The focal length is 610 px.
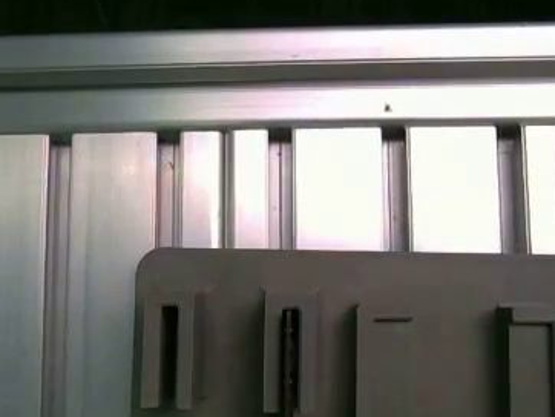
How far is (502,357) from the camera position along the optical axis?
19.2 centimetres

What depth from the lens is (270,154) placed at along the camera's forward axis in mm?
213

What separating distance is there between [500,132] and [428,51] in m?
0.038

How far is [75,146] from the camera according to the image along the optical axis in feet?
0.681

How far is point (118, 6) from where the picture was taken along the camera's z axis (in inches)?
42.58

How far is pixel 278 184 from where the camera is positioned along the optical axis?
0.690 ft

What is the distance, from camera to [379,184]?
208 millimetres

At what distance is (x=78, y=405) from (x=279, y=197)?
97 mm

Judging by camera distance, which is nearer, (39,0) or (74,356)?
(74,356)

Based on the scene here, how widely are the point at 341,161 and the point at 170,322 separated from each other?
0.257 ft

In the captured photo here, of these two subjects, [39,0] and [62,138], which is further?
[39,0]

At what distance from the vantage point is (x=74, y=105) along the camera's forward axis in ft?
0.688

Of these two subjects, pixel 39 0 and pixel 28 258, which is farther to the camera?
pixel 39 0

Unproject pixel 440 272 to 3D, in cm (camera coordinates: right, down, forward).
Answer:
(5.3, 2.1, 19.9)

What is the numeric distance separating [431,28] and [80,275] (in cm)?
14.7

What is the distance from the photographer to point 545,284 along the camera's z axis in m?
0.199

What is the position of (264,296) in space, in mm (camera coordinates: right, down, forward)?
(-4, 29, 196)

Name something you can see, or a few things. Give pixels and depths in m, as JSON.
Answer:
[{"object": "ram", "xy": [290, 382], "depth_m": 0.176}]
